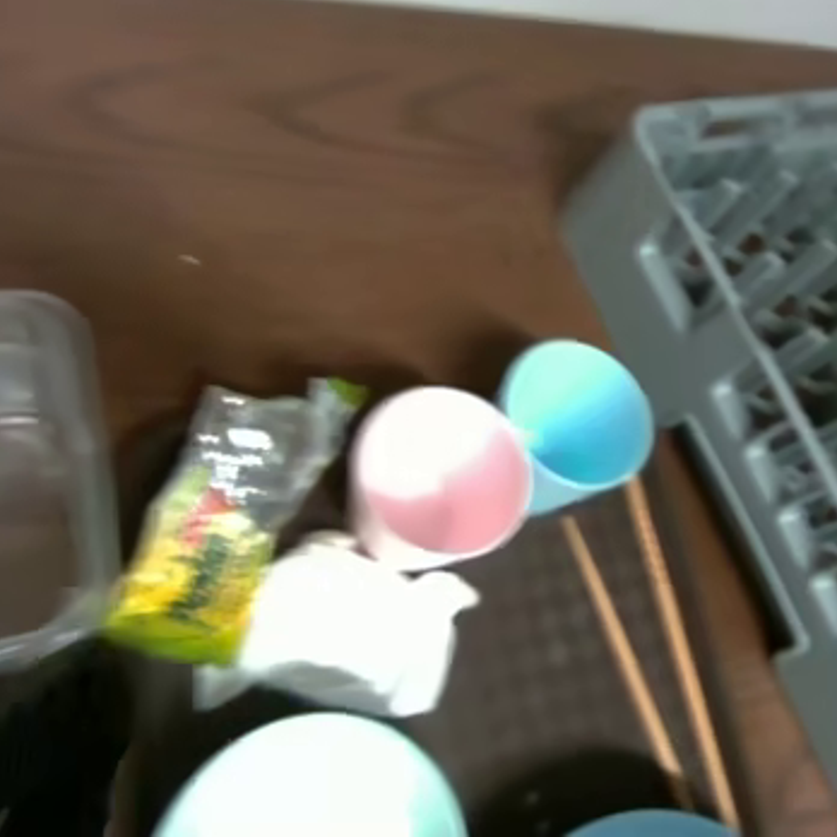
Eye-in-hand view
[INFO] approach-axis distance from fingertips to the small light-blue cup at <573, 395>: 0.295 m
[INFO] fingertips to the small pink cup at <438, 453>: 0.268 m
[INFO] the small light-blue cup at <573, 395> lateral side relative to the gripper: Right
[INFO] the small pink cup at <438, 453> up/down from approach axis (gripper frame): 0.107 m down
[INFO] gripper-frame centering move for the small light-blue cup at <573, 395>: 0.035 m to the right, then 0.102 m down
